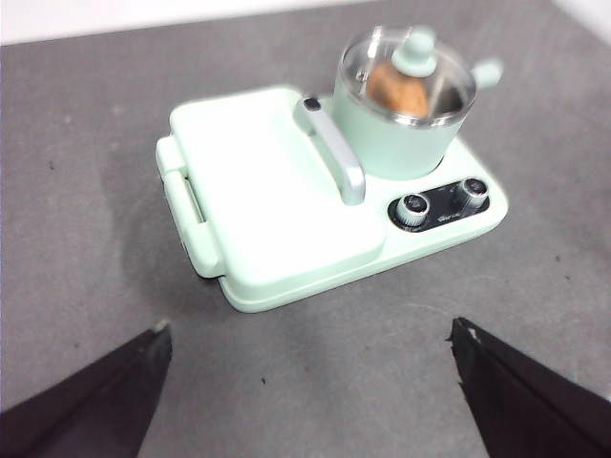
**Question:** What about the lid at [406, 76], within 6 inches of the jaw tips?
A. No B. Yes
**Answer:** A.

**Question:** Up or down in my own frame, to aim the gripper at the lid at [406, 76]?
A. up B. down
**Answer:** A.

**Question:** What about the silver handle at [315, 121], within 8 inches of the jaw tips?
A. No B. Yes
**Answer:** A.

